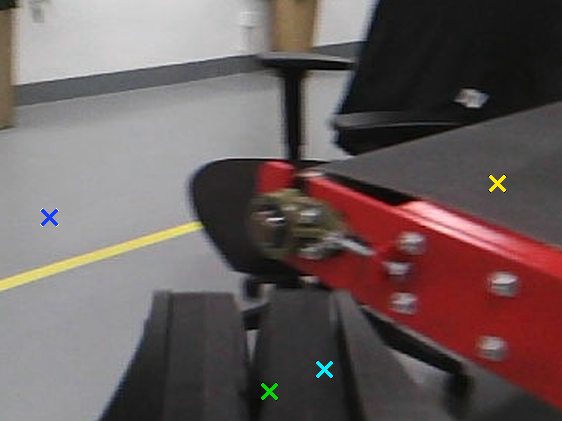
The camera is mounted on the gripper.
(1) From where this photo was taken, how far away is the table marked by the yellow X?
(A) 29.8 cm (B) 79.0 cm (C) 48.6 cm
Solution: B
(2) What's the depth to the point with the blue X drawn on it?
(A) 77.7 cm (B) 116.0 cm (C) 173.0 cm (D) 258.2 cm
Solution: D
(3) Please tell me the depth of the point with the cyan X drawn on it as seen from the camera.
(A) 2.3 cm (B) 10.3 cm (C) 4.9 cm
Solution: B
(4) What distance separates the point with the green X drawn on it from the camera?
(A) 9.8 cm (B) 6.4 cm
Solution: A
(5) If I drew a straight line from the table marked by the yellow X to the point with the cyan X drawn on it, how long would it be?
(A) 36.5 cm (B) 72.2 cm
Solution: B
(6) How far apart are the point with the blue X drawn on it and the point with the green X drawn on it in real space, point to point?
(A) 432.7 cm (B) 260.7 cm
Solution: B
